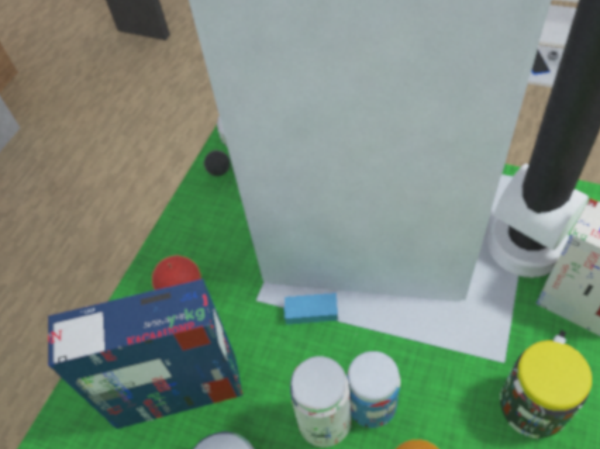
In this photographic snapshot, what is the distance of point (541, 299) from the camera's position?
817mm

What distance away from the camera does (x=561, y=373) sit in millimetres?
660

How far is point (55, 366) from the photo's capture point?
0.62 m

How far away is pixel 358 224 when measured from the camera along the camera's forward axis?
0.74m

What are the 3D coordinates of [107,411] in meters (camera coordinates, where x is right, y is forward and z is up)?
(-0.228, 0.735, -0.223)

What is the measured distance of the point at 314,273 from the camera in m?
0.85

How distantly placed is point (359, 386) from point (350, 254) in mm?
183

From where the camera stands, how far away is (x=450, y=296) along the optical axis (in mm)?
836

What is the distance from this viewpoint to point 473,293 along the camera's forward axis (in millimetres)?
851

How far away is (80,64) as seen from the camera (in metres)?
2.64

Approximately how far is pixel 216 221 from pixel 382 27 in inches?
20.64

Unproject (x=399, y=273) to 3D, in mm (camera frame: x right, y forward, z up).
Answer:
(134, 811, -66)

